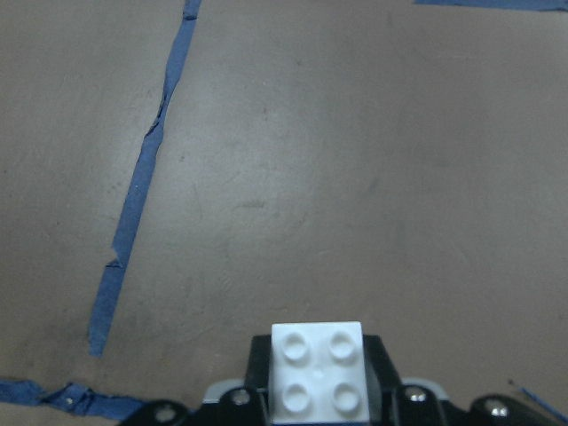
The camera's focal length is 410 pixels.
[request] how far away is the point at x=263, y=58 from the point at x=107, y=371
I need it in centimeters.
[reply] roughly 17.9 centimetres
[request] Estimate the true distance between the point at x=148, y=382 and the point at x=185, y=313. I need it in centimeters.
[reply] roughly 3.1 centimetres
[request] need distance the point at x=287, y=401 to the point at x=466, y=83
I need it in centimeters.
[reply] roughly 18.6 centimetres
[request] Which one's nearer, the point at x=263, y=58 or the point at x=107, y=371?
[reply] the point at x=107, y=371
